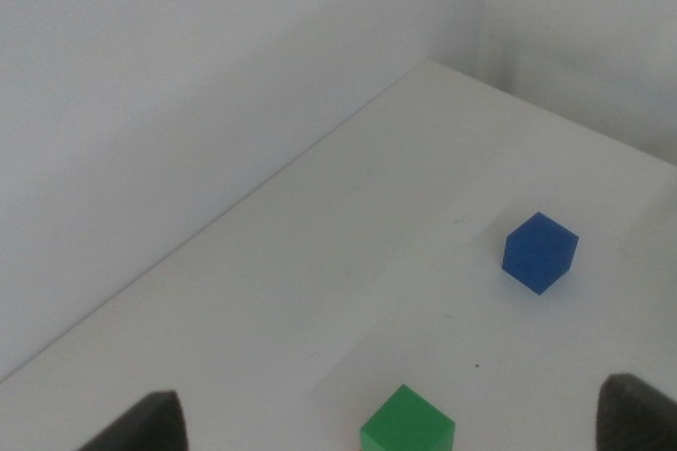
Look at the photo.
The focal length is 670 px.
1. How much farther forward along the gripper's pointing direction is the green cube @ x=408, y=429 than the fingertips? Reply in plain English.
Looks like 30.6 centimeters.
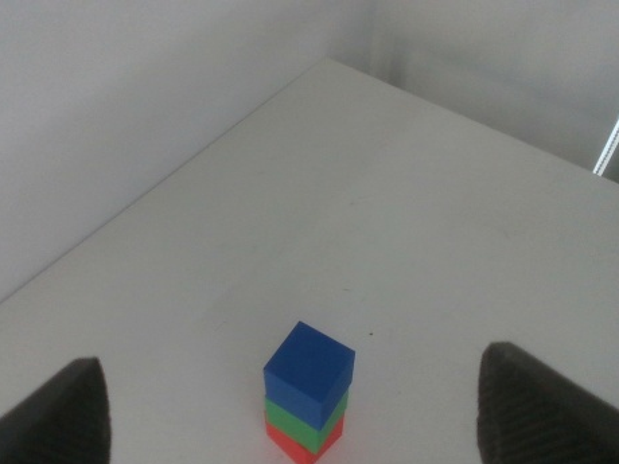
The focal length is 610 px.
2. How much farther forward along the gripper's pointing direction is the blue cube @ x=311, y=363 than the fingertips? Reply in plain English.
Looks like 28.9 centimeters.
